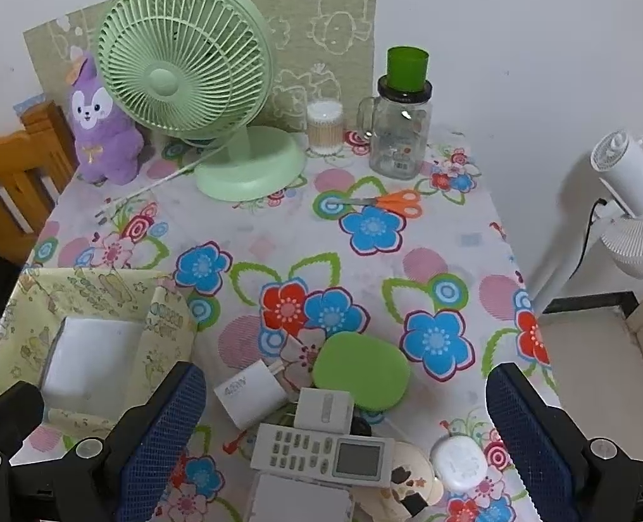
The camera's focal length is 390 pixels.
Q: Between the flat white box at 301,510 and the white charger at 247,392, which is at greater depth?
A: the white charger
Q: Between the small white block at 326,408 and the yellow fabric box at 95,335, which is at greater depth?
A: the yellow fabric box
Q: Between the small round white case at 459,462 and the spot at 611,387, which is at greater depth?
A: the spot at 611,387
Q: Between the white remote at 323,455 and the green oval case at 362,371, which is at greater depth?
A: the green oval case
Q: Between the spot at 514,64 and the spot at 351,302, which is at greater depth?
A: the spot at 514,64
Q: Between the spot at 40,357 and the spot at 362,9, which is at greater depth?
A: the spot at 362,9
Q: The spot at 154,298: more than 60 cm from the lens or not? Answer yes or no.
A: no
